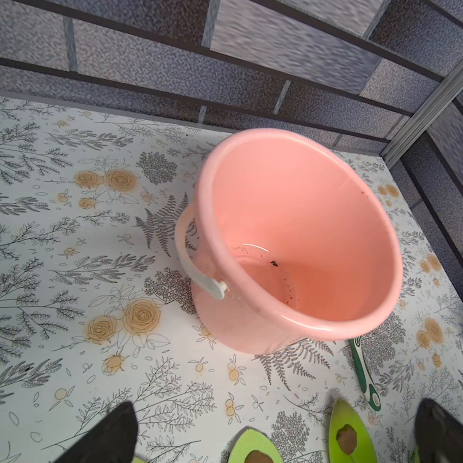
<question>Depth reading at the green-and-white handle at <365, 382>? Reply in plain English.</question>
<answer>In this image, the depth of the green-and-white handle at <365, 382> is roughly 16.2 inches.</answer>
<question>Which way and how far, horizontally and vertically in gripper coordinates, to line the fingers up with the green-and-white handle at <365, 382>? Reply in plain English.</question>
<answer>To line the gripper up with the green-and-white handle at <365, 382> in its own frame, it should move 5.3 inches right and 10.0 inches down.</answer>
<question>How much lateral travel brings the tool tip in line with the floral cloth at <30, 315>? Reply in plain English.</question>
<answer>The side-to-side move that centers the gripper on the floral cloth at <30, 315> is 9.8 inches left.</answer>
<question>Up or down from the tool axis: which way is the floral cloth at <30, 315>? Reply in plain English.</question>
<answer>To aim directly at the floral cloth at <30, 315>, the end effector must shift, in its own frame, down.</answer>
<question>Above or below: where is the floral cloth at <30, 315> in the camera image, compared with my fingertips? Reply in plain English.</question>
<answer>In the camera image, the floral cloth at <30, 315> is above the fingertips.</answer>
